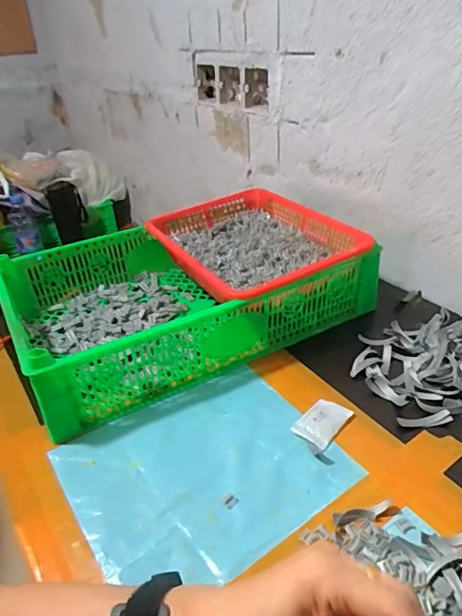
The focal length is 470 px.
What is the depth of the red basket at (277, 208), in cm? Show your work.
Endpoints: (146, 222), (374, 244)
True span ≈ 34.5 cm
Apparent span = √((374 - 146)² + (244 - 222)²) = 229 px
Distance = focal length × true span / apparent span = 470 × 34.5 / 229 = 70.8 cm
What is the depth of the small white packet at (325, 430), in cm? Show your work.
Endpoints: (351, 410), (314, 455)
True span ≈ 6.2 cm
Apparent span = √((351 - 314)² + (455 - 410)²) = 58 px
Distance = focal length × true span / apparent span = 470 × 6.2 / 58 = 50.2 cm
